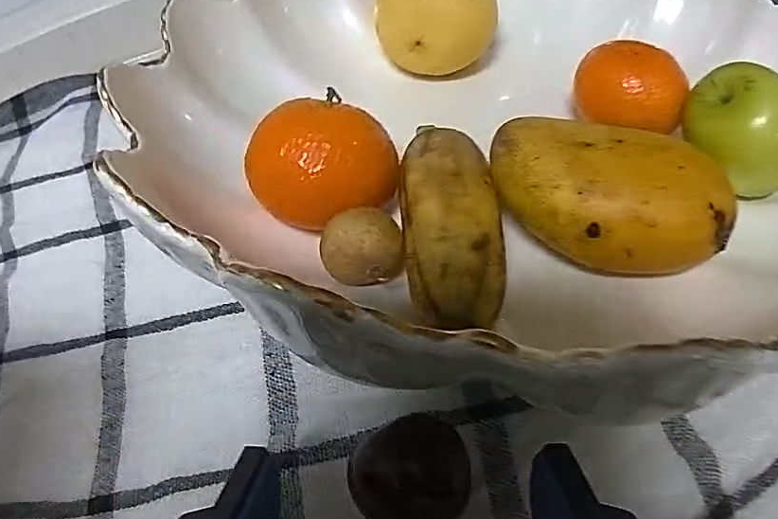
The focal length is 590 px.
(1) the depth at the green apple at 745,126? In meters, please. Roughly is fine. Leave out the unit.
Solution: 0.17
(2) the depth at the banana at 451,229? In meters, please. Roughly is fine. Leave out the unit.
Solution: 0.15
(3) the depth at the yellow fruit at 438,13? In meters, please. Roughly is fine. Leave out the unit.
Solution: 0.22
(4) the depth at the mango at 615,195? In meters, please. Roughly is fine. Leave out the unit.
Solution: 0.15
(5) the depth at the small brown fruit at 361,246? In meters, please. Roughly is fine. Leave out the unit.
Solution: 0.16
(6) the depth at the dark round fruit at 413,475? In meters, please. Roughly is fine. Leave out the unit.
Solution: 0.13
